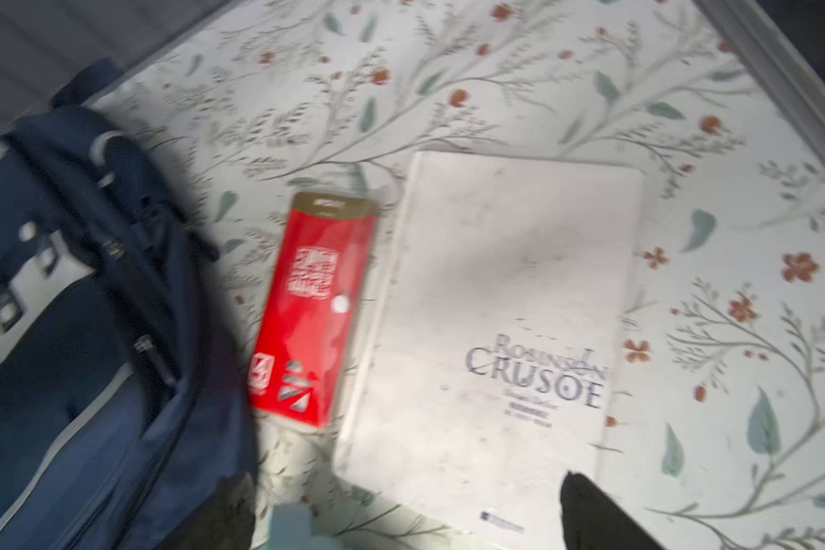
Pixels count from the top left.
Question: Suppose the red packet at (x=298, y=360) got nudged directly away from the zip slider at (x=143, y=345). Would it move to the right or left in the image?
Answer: right

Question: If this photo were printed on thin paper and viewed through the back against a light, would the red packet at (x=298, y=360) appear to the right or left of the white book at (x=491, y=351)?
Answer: right

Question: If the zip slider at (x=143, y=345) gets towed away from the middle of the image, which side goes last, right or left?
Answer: right

